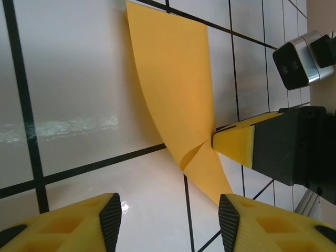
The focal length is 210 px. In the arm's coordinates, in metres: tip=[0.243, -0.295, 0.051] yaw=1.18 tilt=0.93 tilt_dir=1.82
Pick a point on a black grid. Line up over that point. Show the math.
Black grid: at (26, 105)
Where the gripper would land: (117, 186)
Error right in the image ≈ -0.046 m
Error up in the image ≈ 0.044 m
Image right, in the arm's axes = (cos(yaw), sin(yaw)) = (cos(1.18), sin(1.18)) = (0.381, 0.925)
Image up, in the arm's axes = (-sin(yaw), cos(yaw)) = (-0.925, 0.381)
Move = error right × image right + error up × image up = -0.046 × (0.381, 0.925) + 0.044 × (-0.925, 0.381) = (-0.058, -0.026) m
Goal = tip + move = (0.243, -0.295) + (-0.058, -0.026) = (0.185, -0.321) m
Distance to move = √((-0.058)² + (-0.026)²) = 0.064 m
Already lined up (within 0.02 m)? 0.064 ≥ 0.02, so no
